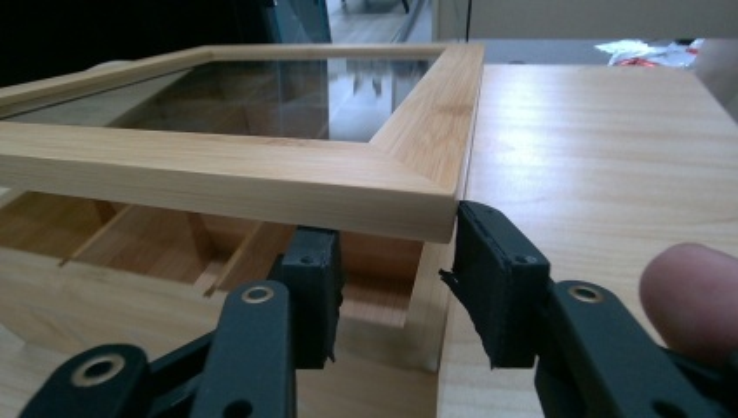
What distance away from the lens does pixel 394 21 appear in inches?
106.93

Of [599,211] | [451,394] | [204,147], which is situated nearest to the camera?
[204,147]

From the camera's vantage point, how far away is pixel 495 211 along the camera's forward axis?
9.0 centimetres

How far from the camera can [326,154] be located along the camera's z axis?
0.338 feet

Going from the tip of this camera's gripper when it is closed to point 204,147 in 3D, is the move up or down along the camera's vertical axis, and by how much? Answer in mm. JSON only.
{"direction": "up", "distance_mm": 25}

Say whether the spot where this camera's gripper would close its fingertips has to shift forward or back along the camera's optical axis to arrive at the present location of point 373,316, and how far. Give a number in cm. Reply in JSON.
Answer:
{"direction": "forward", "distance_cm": 9.1}

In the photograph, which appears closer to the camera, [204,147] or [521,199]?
[204,147]

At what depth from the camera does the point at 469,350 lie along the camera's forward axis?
18.4cm

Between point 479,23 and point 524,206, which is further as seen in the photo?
point 479,23

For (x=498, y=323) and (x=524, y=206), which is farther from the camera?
(x=524, y=206)

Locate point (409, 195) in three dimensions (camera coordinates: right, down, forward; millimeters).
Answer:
(9, -3, 85)

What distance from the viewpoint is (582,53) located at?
74.43 inches

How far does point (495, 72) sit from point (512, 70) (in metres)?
0.019

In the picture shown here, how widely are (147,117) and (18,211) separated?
0.260ft

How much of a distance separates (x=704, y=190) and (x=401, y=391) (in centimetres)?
26.9

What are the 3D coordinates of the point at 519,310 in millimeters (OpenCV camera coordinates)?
(29, 20, 73)

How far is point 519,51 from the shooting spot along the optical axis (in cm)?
188.4

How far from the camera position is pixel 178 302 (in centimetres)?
12.1

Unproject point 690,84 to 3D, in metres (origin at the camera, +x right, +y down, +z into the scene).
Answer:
(0.307, -0.118, 0.359)

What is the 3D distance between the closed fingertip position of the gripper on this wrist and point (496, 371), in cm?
10.6

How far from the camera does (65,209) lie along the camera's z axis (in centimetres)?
21.0

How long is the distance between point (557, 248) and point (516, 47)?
1.980m

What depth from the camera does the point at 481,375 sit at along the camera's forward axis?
0.571 feet

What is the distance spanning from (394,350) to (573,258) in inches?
6.72

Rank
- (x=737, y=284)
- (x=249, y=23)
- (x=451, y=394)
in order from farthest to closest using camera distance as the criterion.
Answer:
(x=249, y=23) > (x=451, y=394) > (x=737, y=284)

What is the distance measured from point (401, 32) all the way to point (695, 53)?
5.116ft

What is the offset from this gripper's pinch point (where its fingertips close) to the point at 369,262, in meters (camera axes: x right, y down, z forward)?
(-0.008, 0.024, 0.106)
